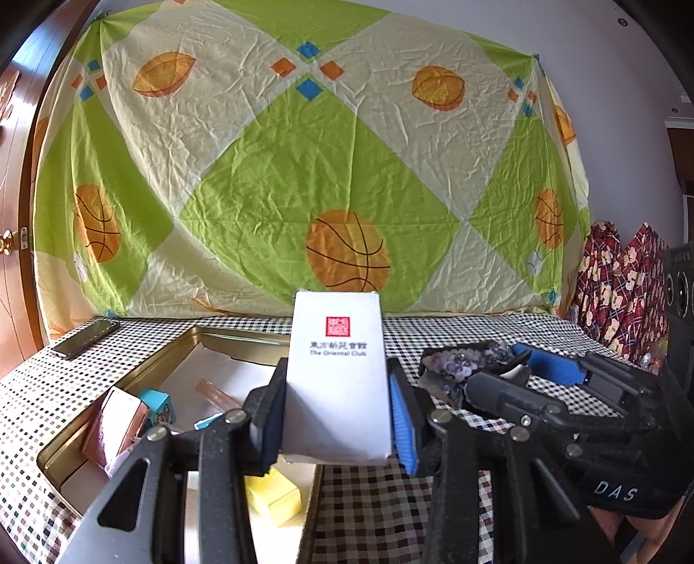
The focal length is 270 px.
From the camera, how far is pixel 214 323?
45.1 cm

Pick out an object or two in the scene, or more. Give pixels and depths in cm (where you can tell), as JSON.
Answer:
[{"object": "gold tin tray", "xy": [240, 337], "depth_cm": 32.1}, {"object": "dark phone", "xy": [86, 337]}, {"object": "pinkish tube", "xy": [216, 392], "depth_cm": 21.3}, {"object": "white card box", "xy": [338, 384], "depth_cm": 9.8}]

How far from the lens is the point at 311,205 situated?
43.9cm

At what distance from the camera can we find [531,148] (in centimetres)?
50.5

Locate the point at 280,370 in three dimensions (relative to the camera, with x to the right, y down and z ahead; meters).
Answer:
(-0.027, 0.036, 0.102)

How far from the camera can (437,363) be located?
13.5 centimetres

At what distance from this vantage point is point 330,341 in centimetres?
11.0

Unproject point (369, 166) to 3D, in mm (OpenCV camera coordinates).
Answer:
(41, -204, 444)

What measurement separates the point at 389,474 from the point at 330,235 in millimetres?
372

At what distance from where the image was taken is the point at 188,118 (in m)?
0.352

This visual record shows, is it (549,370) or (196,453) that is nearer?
(196,453)

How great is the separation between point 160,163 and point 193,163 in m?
0.070

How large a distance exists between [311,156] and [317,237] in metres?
0.141

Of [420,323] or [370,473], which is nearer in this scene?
[370,473]

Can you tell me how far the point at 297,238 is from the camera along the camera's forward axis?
0.447 meters

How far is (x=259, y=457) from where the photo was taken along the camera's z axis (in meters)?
0.063

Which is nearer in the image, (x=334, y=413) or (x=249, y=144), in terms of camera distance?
(x=334, y=413)

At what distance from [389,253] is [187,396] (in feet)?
1.295
